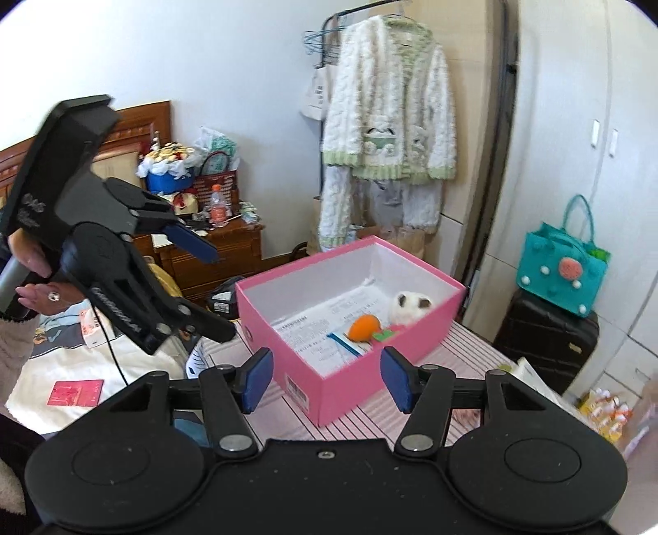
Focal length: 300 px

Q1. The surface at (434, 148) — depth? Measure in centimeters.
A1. approx. 107.5 cm

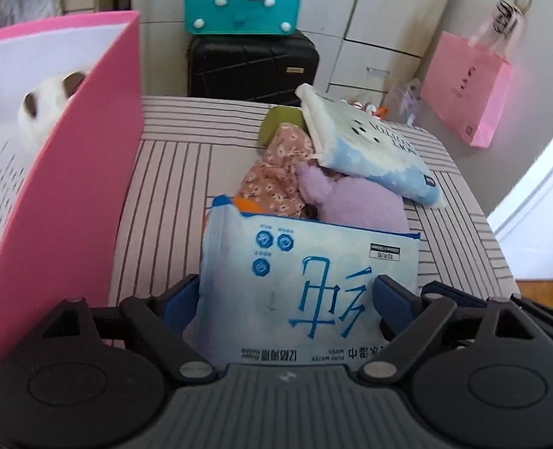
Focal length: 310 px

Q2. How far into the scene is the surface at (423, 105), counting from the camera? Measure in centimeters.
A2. approx. 97.8 cm

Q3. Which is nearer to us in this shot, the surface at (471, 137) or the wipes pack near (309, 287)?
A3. the wipes pack near (309, 287)

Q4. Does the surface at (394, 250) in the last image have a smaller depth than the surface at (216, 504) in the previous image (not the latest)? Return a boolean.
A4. false

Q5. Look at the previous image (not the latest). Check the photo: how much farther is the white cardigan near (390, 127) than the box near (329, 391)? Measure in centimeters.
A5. approx. 64.3 cm

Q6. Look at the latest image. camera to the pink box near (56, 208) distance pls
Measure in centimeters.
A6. approx. 10.0 cm

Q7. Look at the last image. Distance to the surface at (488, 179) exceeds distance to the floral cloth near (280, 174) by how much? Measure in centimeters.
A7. approx. 52.8 cm

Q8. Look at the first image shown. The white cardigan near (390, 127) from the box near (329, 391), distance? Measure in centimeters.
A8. approx. 95.1 cm

